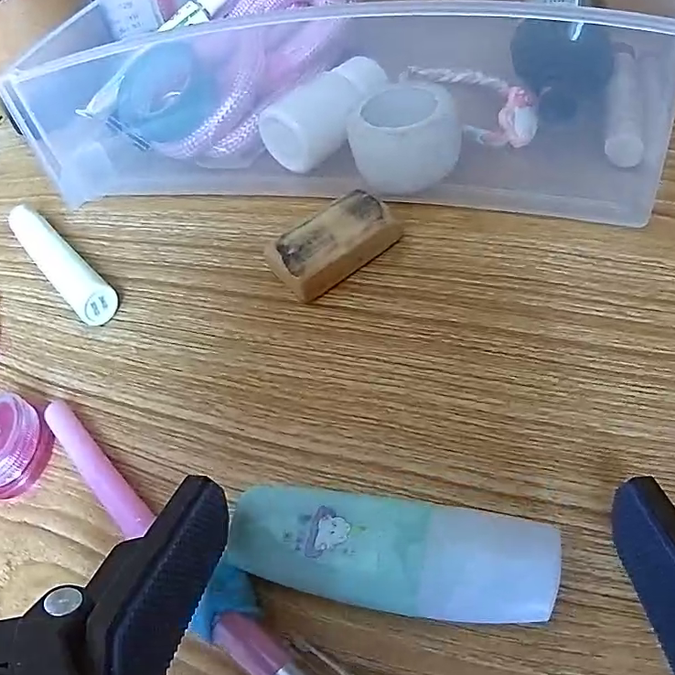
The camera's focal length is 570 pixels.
(1) How far from the wooden block seen at x=334, y=245 is the pink pen seen at x=245, y=638?
A. 38 mm B. 66 mm C. 113 mm D. 194 mm
Solution: C
(2) Identify whichever of the wooden block seen at x=334, y=245 and the pink pen seen at x=245, y=638 lies farther from the camera.
A. the pink pen B. the wooden block
Solution: B
(3) Along its longest axis, how long is the wooden block seen at x=334, y=245?
A. 24 mm B. 41 mm
Solution: B
